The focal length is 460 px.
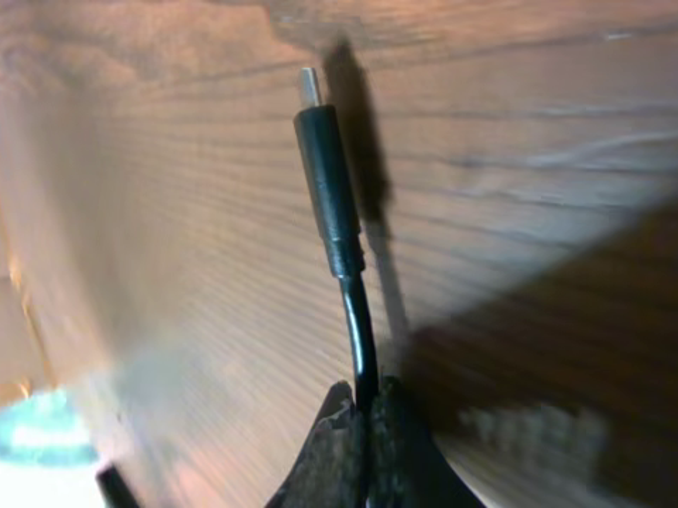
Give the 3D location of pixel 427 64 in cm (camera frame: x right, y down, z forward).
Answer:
(1.3, -2.7, 6.5)

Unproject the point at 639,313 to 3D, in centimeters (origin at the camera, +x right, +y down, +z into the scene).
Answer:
(3.6, 0.7, 5.3)

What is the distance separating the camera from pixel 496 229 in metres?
0.064

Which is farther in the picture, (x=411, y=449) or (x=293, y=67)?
(x=293, y=67)

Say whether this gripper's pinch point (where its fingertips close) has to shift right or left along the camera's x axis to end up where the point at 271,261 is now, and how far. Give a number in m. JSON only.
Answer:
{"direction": "left", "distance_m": 0.020}

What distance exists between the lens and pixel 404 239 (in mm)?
79

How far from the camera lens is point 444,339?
0.078 meters

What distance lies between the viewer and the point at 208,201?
0.135m

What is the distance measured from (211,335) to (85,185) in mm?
135

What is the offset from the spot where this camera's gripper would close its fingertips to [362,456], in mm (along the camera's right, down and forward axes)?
(0, -3, -24)

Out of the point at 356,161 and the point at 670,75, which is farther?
the point at 356,161

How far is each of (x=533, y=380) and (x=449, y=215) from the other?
2.8 centimetres

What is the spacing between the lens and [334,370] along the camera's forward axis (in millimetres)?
109

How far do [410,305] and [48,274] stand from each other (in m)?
0.482

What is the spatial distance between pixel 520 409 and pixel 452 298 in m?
0.020

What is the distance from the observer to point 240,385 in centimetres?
15.7

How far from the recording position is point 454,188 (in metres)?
0.068

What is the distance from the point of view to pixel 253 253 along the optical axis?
0.123m

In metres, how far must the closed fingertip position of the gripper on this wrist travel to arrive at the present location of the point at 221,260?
0.068

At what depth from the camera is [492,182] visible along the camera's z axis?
6.3 centimetres

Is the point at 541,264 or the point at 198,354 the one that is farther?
the point at 198,354

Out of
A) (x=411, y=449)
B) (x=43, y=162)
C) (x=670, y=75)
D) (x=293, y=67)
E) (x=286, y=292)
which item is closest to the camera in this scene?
(x=670, y=75)

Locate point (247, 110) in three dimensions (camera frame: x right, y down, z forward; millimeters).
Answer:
(-21, -33, 105)

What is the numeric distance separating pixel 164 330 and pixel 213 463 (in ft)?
0.211

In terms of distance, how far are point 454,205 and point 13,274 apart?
840 millimetres

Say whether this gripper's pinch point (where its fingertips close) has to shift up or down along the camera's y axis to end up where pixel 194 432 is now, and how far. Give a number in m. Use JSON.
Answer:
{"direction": "down", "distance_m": 0.051}

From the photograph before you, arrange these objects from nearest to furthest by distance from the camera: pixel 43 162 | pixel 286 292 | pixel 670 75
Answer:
pixel 670 75 < pixel 286 292 < pixel 43 162
